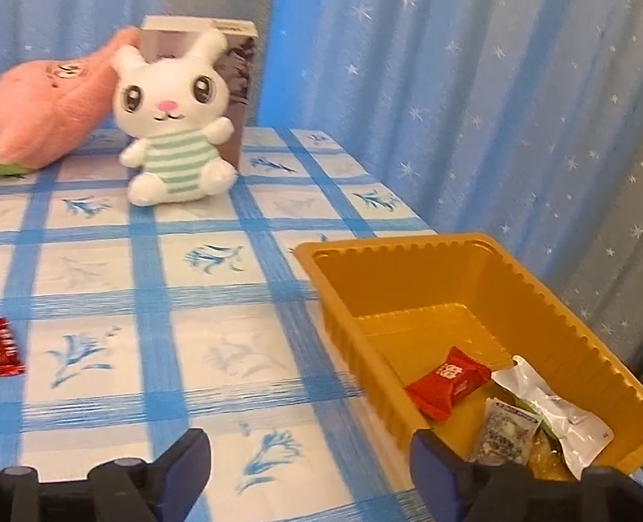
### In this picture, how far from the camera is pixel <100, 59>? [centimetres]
53.5 centimetres

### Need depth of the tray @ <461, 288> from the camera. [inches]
19.6 inches

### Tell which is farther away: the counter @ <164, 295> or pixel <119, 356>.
the counter @ <164, 295>

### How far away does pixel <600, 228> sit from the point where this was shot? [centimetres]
109.9 centimetres

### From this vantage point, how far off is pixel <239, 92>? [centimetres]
58.4 centimetres

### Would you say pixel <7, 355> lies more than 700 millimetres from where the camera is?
no

